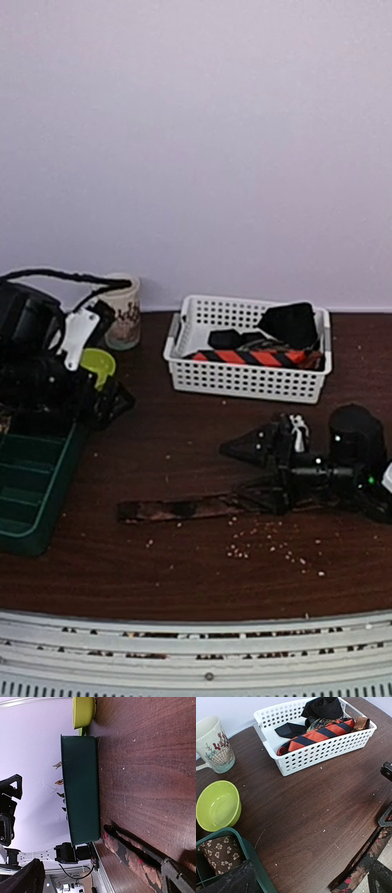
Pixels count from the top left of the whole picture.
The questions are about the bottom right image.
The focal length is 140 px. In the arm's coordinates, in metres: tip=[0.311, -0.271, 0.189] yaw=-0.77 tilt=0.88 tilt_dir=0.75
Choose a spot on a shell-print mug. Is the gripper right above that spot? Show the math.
Shell-print mug: pixel (210, 746)
Spot straight below the gripper: (306, 864)
Offset right in the image ≈ -0.218 m
Offset up in the image ≈ 0.211 m
Image right, in the arm's axes = (cos(yaw), sin(yaw)) = (cos(-0.77), sin(-0.77)) = (0.718, -0.696)
Image up, in the arm's axes = (-sin(yaw), cos(yaw)) = (0.696, 0.718)
Move = offset right · image right + offset up · image up = -0.218 · (0.718, -0.696) + 0.211 · (0.696, 0.718) = (-0.010, 0.303) m
Goal = tip + move = (0.311, -0.271) + (-0.010, 0.303) = (0.301, 0.032) m
Distance to move = √((-0.010)² + 0.303²) = 0.303 m
Lined up (within 0.02 m)? 0.303 ≥ 0.02, so no
